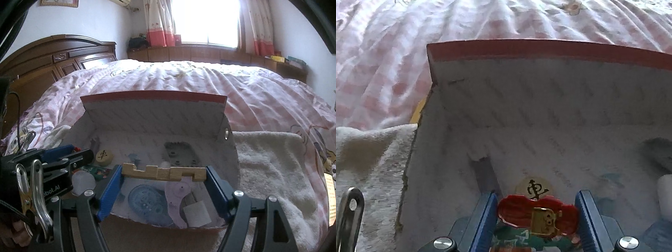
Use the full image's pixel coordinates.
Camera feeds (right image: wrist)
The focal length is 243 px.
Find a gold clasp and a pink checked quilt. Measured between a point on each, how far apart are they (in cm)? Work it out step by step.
Gold clasp: pixel (537, 215), depth ≈ 11.1 cm
Pink checked quilt: pixel (497, 14), depth ≈ 36.0 cm
Offset across the image ≈ 24.4 cm
Depth offset = 36.0 - 11.1 = 24.9 cm
Total distance = √(offset across the image² + depth offset²) = √(24.4² + 24.9²) = 34.9 cm
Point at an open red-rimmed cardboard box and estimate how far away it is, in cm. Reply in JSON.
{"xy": [576, 55], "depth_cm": 17.5}
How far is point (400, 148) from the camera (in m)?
0.20
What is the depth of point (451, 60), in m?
0.17
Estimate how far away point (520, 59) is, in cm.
17.4
